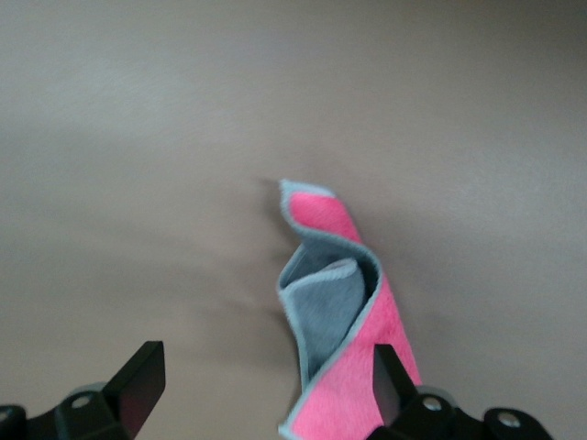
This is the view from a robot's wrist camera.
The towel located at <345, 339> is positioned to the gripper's right.
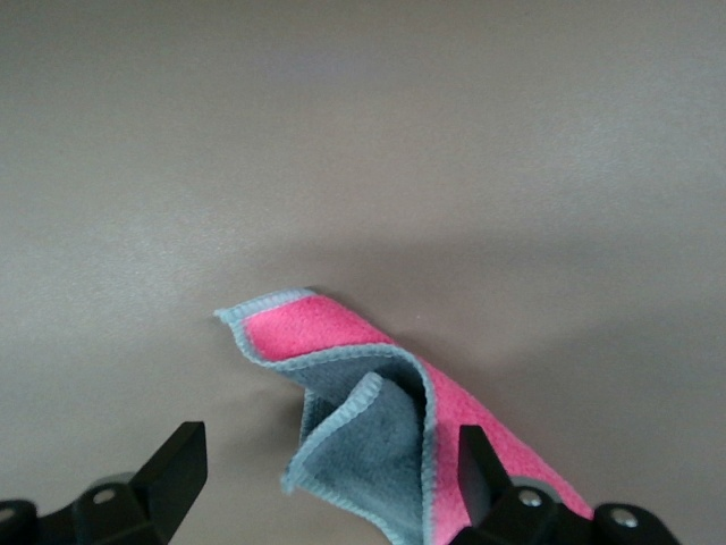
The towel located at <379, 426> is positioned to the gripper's right.
